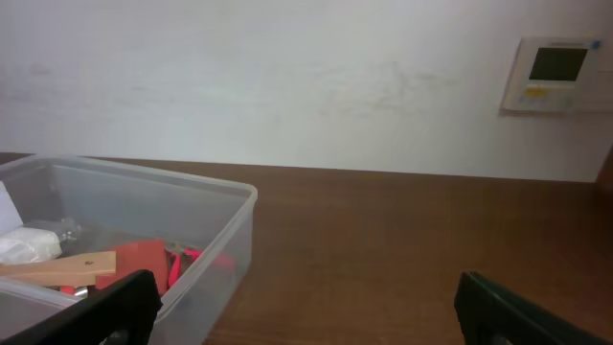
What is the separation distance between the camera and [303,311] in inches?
12.48

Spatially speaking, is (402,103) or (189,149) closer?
(402,103)

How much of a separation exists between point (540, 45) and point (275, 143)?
1.582ft

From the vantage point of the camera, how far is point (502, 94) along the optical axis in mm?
547

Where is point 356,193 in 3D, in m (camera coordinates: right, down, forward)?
(0.094, 0.038, 0.549)

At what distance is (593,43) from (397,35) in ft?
1.011

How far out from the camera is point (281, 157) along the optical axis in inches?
25.09

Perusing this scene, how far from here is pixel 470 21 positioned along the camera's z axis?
50.0 cm

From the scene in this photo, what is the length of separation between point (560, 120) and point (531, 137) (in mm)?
53

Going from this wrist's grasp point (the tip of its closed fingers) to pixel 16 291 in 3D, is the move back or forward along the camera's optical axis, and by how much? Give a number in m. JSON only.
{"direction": "forward", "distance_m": 0.119}

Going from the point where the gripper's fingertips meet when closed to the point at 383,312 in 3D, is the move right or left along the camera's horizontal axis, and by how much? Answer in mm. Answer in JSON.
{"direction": "right", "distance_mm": 83}

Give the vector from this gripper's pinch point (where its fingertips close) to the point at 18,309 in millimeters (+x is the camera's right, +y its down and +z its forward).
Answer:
(-208, 66, 130)

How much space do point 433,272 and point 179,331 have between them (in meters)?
0.288

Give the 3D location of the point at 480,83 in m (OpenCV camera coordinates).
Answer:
(0.310, -0.154, 0.542)

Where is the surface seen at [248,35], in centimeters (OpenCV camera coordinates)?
(-9.5, -23.4, 53.6)

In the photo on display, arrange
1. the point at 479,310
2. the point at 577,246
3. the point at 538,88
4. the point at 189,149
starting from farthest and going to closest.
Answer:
1. the point at 189,149
2. the point at 538,88
3. the point at 577,246
4. the point at 479,310

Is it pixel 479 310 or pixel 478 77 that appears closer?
pixel 479 310

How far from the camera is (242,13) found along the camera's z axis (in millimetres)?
521

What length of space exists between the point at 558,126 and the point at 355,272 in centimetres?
49.3

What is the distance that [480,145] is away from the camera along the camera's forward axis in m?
0.594

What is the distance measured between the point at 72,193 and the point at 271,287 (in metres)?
0.301

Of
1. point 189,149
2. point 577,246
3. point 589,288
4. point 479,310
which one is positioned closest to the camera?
point 479,310

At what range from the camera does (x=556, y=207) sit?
20.66 inches

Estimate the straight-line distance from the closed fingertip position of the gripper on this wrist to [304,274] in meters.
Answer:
0.284

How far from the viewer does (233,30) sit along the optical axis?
534 mm

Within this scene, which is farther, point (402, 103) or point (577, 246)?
point (402, 103)

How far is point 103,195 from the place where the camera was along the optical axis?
403 mm
